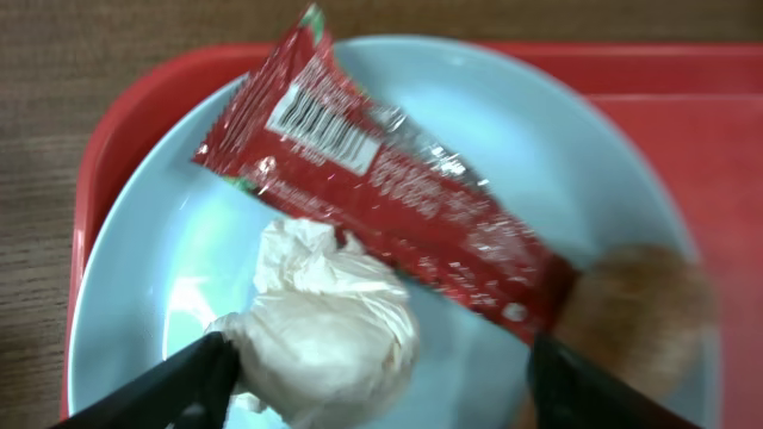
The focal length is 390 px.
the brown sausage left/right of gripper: right
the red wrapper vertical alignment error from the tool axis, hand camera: up: 1.1 inches
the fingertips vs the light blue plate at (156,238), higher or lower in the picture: lower
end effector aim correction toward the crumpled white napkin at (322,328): left: 0.5 inches; up: 0.3 inches
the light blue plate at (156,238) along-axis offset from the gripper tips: 1.3 inches
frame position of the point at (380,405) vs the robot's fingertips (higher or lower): lower
